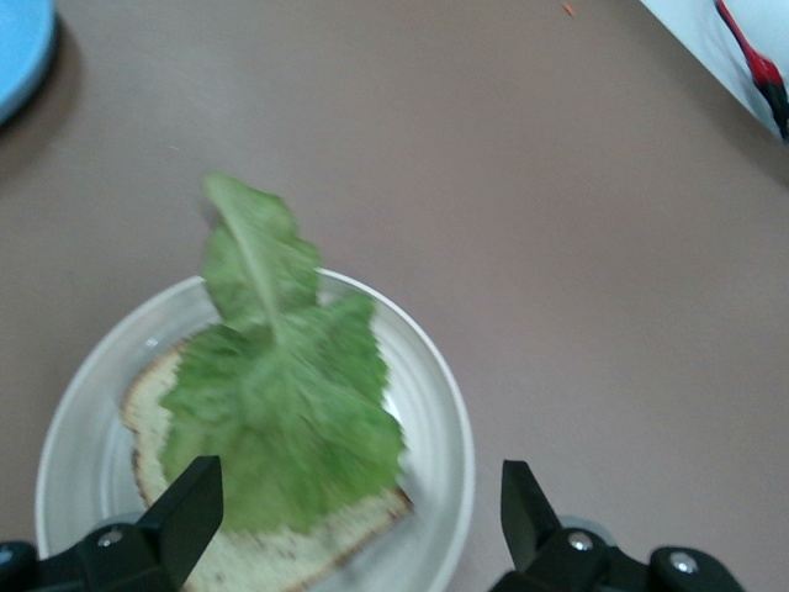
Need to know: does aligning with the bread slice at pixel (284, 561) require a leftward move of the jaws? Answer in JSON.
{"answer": true}
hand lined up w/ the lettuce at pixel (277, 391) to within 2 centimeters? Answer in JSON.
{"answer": false}
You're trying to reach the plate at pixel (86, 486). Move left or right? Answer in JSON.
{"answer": "left"}
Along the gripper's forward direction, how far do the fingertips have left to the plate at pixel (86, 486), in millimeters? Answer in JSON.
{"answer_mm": 56}
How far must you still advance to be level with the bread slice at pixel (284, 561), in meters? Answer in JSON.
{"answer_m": 0.049}
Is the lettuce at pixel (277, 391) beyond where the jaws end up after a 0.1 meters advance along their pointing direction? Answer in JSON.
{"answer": false}
